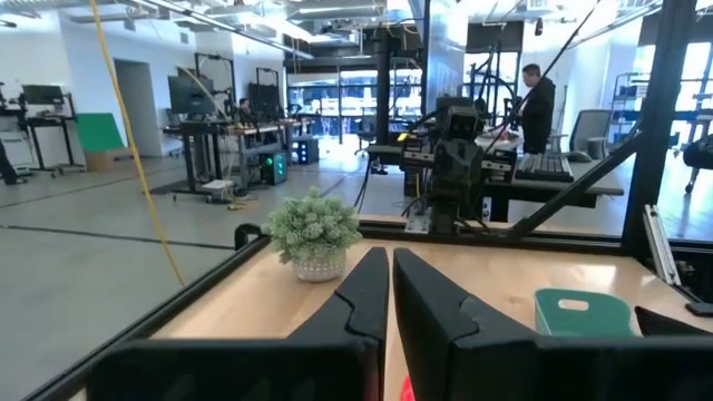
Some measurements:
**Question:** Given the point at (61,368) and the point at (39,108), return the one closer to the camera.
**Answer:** Of the point at (61,368) and the point at (39,108), the lower depth value goes to the point at (61,368).

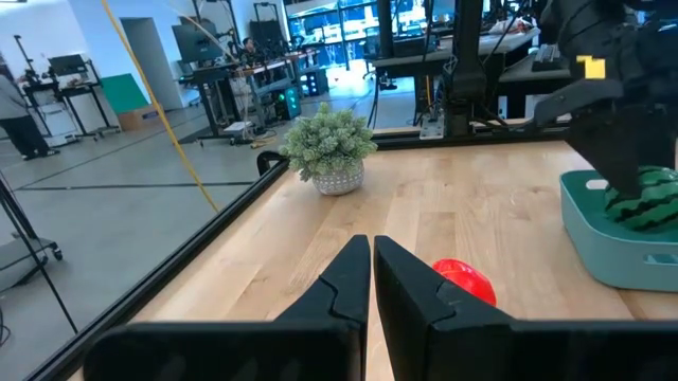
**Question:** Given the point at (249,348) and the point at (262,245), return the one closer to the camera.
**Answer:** Of the point at (249,348) and the point at (262,245), the lower depth value goes to the point at (249,348).

